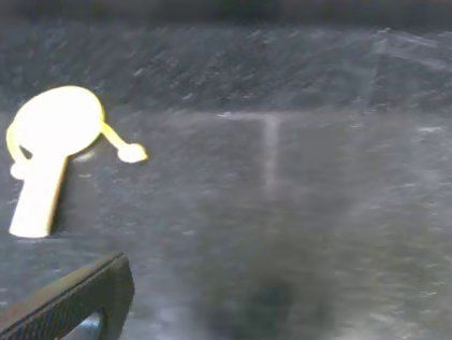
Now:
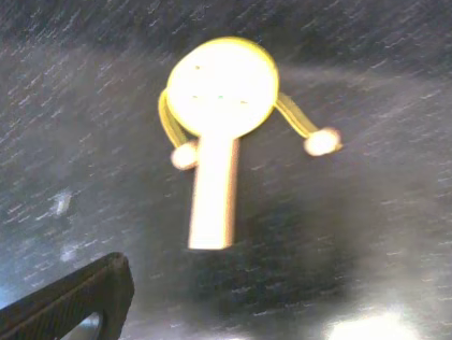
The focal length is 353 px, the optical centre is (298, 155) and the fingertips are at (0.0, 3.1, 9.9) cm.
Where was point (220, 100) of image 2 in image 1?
[55, 126]
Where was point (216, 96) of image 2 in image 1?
[52, 124]
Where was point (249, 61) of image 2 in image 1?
[79, 98]
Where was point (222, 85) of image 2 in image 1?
[55, 116]
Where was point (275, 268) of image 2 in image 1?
[91, 250]
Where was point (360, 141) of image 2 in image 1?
[168, 151]
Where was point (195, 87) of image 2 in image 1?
[33, 118]
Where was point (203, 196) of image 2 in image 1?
[26, 195]
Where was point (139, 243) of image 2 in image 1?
out of view
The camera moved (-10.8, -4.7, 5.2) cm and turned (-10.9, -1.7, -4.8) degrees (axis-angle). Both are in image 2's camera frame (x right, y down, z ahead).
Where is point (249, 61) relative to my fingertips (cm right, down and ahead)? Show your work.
Same point in image 1: (79, 98)
Lens distortion: small
Without the rotation = (79, 98) rotated by (10.9, 1.7, 4.8) degrees = (90, 9)
Shift in x = 90 - 249 = -159 px
Pixels from centre = 90 - 298 = -208 px
Depth = (focal length * move right - pixels from centre * move ahead) / shift = (353 * (-10.8) - (-208) * 5.2) / (-159) = (-3812.4 - (-1081.6)) / (-159) = -2730.8 / (-159) = 17.2 cm
Right of the camera = (x - centre x) * depth / focal length = (249 - 298) * 17.2 / 353 = -2.4 cm
Down from the camera = (y - centre y) * depth / focal length = (61 - 155) * 17.2 / 353 = -4.6 cm
Offset = (right, down, depth) - fingertips = (-2.4, -4.6, 17.2) - (0.0, 3.1, 9.9) = (-2.4, -7.7, 7.3) cm
Would closing now pinch that exact spot? no
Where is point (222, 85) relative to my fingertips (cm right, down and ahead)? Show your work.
Same point in image 1: (55, 116)
Lens distortion: small
Without the rotation = (55, 116) rotated by (10.9, 1.7, 4.8) degrees = (67, 27)
Shift in x = 67 - 222 = -155 px
Pixels from centre = 67 - 298 = -231 px
Depth = (focal length * move right - pixels from centre * move ahead) / shift = (353 * (-10.8) - (-231) * 5.2) / (-155) = (-3812.4 - (-1201.2)) / (-155) = -2611.2 / (-155) = 16.8 cm
Right of the camera = (x - centre x) * depth / focal length = (222 - 298) * 16.8 / 353 = -3.6 cm
Down from the camera = (y - centre y) * depth / focal length = (85 - 155) * 16.8 / 353 = -3.3 cm
Offset = (right, down, depth) - fingertips = (-3.6, -3.3, 16.8) - (0.0, 3.1, 9.9) = (-3.6, -6.4, 6.9) cm
Would closing now pinch that exact spot? no
